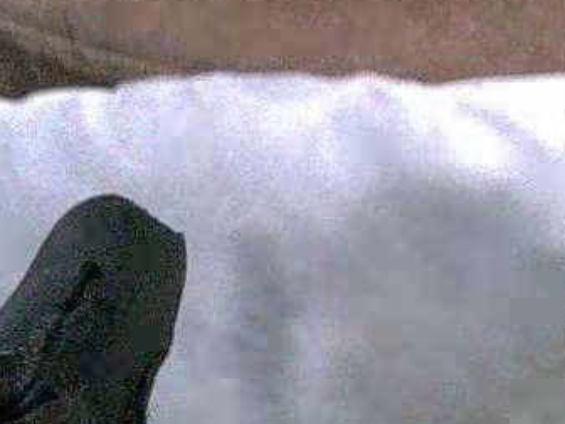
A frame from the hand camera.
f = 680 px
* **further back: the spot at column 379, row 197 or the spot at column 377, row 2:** the spot at column 377, row 2
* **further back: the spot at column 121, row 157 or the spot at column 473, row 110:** the spot at column 121, row 157
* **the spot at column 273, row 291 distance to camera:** 239 millimetres
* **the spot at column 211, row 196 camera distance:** 241 millimetres
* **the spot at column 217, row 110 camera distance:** 246 millimetres
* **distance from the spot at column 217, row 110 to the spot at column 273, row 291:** 68 millimetres
